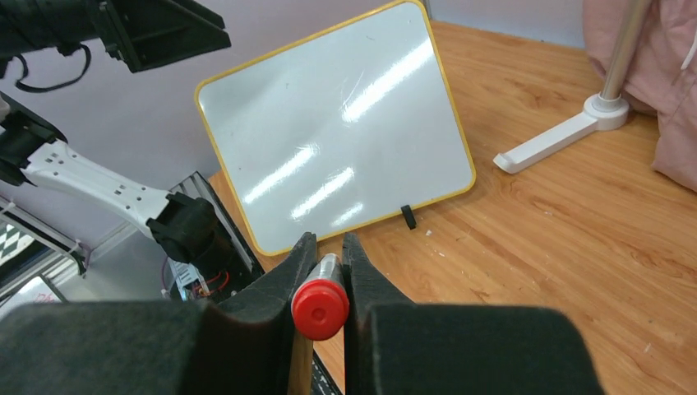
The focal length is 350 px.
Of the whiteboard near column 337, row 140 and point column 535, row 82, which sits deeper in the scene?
point column 535, row 82
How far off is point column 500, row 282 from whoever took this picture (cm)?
about 43.3 centimetres
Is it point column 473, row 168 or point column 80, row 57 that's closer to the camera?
point column 473, row 168
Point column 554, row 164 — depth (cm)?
about 51.7 centimetres
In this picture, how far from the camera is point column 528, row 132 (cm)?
about 57.3 centimetres
